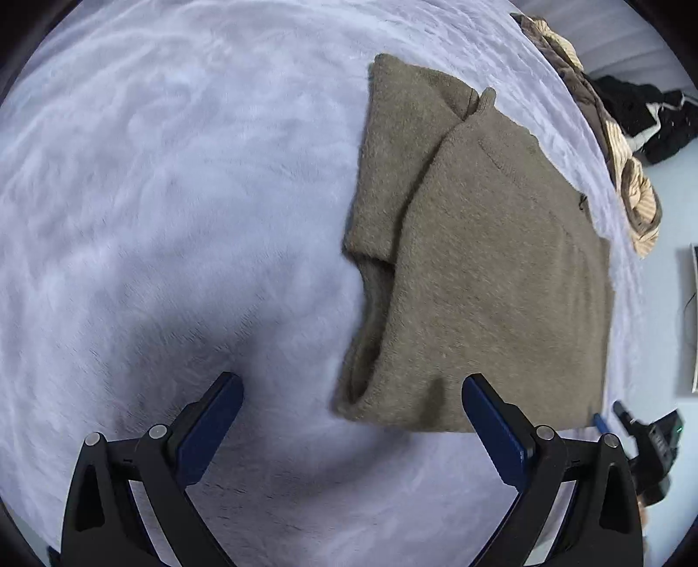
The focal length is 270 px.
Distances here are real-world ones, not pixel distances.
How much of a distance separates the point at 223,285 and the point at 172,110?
0.099 m

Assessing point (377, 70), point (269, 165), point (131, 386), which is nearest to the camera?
point (131, 386)

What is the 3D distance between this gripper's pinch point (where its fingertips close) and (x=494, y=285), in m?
0.092

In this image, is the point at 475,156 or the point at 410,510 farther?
the point at 475,156

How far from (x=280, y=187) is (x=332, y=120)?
5.2 cm

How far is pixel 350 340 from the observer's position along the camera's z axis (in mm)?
116

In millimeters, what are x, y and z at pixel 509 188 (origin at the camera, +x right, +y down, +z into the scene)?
(114, -79, 159)

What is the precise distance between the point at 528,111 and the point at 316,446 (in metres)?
0.381

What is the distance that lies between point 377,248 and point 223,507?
0.141 m

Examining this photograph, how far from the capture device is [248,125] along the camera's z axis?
0.104m

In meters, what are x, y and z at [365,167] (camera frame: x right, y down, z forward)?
(0.007, -0.065, 0.125)

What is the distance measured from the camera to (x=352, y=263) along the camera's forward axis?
12.0cm

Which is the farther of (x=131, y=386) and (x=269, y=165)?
(x=269, y=165)

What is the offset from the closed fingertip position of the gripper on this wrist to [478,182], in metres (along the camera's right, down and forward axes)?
(0.081, -0.108, 0.015)

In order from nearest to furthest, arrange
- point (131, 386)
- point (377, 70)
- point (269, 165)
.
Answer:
point (131, 386)
point (269, 165)
point (377, 70)

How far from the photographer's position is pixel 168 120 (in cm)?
8.8

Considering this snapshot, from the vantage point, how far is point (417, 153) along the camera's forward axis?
13.5 centimetres

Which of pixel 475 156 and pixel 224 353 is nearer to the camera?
pixel 224 353

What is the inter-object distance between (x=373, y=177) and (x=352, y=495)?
160 mm

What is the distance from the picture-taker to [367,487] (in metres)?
0.112

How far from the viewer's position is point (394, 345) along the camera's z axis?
0.112 meters

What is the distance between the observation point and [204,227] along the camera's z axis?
9.6 cm

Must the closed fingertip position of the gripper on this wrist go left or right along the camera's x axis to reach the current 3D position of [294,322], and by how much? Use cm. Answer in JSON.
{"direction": "left", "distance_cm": 2.3}

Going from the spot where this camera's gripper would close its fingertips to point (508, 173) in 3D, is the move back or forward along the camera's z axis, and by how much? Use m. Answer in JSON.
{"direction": "forward", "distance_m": 0.032}

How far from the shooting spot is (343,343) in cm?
11.5

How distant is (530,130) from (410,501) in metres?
0.357

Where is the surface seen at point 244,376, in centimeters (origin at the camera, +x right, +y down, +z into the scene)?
(-4.2, 3.1, 9.7)
